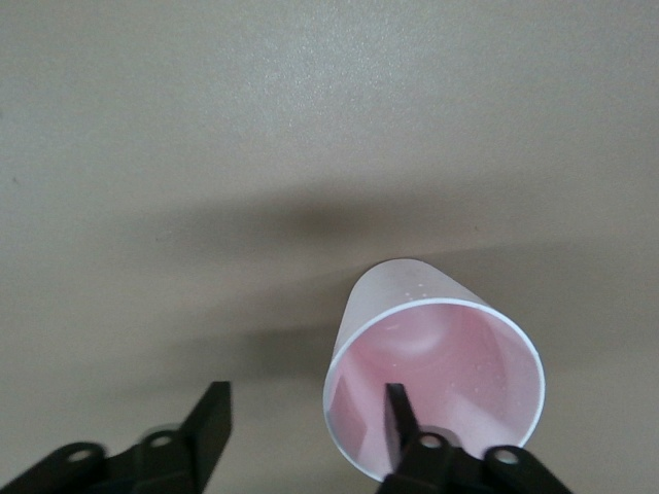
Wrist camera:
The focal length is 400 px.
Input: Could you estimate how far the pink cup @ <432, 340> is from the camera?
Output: 8.2 in.
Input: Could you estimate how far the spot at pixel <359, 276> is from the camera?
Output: 8.2 in.
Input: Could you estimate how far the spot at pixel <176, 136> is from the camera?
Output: 7.5 in.
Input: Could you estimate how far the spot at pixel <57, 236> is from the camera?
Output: 8.0 in.
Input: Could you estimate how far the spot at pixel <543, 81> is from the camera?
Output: 7.2 in.
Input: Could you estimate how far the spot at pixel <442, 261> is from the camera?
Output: 8.2 in.
